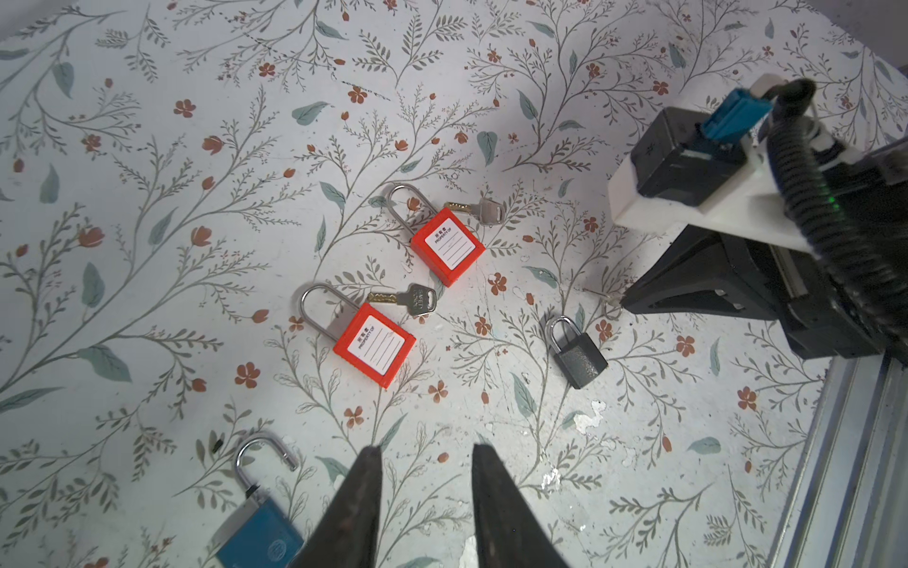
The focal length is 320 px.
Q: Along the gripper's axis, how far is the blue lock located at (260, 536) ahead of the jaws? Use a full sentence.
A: To be level with the blue lock located at (260, 536), the gripper must still advance 4.7 centimeters.
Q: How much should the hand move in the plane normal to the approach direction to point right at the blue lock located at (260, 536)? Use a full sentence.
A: To center the blue lock located at (260, 536) on the tool axis, the gripper moves 9.9 centimeters to the left and 12.9 centimeters down.
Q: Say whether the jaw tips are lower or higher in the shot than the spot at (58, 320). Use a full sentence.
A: In the shot, the jaw tips appear lower than the spot at (58, 320).
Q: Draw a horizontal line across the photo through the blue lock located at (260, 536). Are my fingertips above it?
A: Yes.
